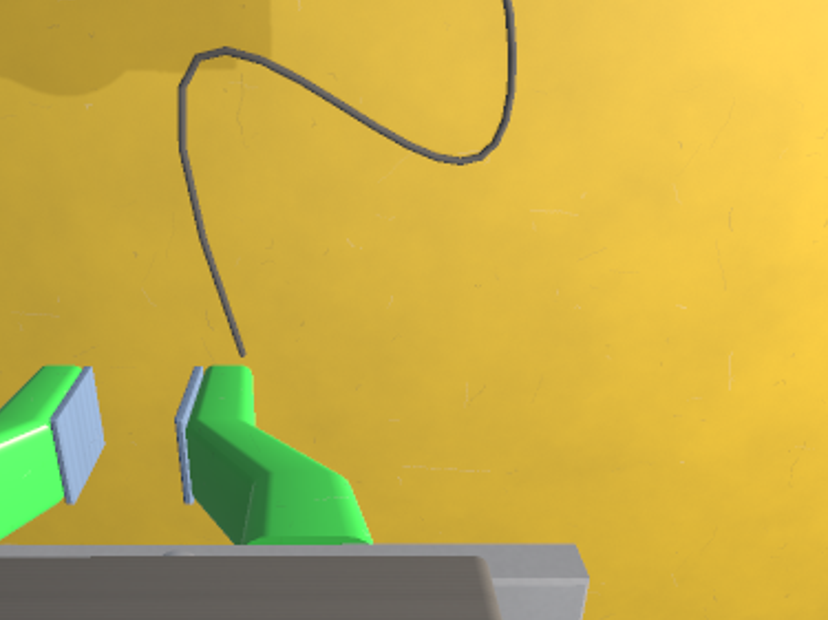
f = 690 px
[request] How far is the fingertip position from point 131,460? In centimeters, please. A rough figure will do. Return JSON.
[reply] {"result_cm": 35}
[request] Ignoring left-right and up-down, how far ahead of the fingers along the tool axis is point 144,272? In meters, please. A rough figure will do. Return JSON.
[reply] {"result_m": 0.25}
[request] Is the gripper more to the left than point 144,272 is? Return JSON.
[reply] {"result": false}
